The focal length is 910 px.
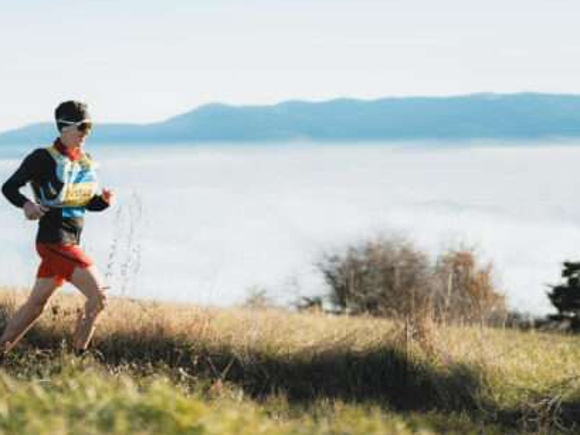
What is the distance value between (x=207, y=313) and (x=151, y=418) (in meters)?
5.50

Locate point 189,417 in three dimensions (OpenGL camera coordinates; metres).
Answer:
(-0.50, -0.99, -4.48)

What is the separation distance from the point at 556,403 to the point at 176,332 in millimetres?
3728

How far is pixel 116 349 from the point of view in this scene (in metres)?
9.23

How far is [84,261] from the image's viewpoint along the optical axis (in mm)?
8095

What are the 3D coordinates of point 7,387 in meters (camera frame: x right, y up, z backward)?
(-1.58, -0.95, -5.04)

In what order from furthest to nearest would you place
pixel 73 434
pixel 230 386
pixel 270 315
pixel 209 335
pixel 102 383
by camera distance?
pixel 270 315
pixel 209 335
pixel 230 386
pixel 102 383
pixel 73 434

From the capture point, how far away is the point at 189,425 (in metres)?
4.39

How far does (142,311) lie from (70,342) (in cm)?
89

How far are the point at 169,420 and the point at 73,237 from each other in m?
4.06

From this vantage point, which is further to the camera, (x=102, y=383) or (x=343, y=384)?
(x=343, y=384)

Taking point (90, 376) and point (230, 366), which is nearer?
point (90, 376)

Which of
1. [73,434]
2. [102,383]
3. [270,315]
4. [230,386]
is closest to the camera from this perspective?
[73,434]

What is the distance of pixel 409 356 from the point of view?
9.02 meters

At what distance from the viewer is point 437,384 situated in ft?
28.7

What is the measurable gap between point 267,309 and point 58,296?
12.5ft

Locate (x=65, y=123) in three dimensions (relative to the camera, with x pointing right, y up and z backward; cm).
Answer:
(-202, 84, -811)

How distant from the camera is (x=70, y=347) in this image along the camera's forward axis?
29.8 ft

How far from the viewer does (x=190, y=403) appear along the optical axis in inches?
183

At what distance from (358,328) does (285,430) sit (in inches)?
216

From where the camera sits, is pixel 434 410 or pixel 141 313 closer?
pixel 434 410

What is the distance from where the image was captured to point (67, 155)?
8.17 m

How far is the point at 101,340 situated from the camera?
9.28 meters
